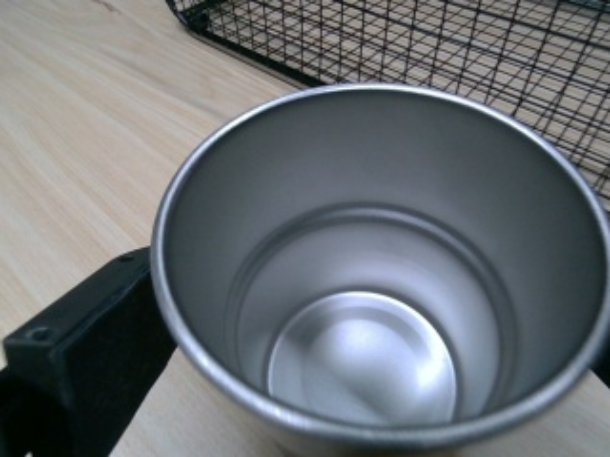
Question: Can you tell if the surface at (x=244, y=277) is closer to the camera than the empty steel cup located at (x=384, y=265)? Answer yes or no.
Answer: Yes

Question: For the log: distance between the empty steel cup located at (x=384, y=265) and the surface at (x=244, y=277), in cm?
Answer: Approximately 4.8 cm

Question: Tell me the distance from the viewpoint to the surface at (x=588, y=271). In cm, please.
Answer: Approximately 6.1 cm

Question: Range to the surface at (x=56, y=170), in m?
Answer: Approximately 0.211 m

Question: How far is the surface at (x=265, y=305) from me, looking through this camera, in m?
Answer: Approximately 0.109 m

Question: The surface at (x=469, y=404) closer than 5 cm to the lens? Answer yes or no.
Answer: No

